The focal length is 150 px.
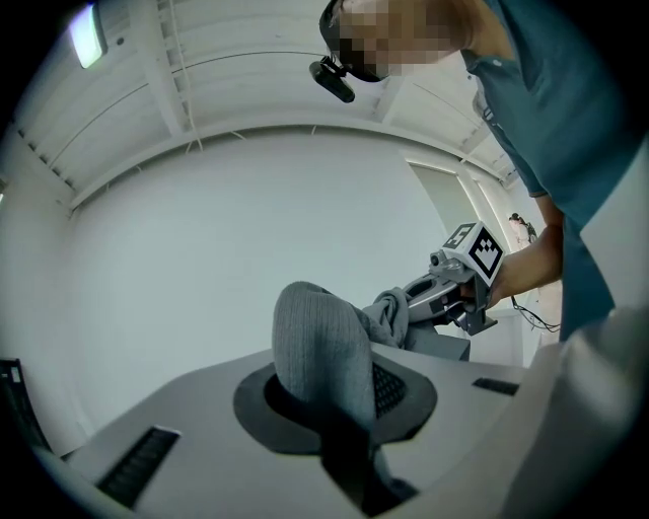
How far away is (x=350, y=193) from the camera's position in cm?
107.6

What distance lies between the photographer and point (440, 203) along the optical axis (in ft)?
5.221

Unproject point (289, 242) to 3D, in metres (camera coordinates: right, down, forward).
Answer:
(-0.215, -0.104, 0.866)

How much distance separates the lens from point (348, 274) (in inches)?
34.93

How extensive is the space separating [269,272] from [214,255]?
1.102 ft

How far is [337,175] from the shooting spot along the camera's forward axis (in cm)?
110.0

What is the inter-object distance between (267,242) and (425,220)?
1296mm

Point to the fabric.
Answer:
(319,350)

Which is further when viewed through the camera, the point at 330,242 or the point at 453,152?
the point at 453,152

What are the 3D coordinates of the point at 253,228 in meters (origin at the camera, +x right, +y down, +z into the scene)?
(-0.436, -0.190, 0.842)

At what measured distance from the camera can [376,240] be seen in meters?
1.004

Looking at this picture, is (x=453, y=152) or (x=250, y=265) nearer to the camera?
(x=250, y=265)

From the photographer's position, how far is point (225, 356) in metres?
0.612

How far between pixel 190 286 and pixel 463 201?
333.1cm

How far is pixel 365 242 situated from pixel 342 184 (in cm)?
48.8

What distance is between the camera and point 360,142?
4.340ft

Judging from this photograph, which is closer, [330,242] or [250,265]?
[250,265]

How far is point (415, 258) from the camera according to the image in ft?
3.419
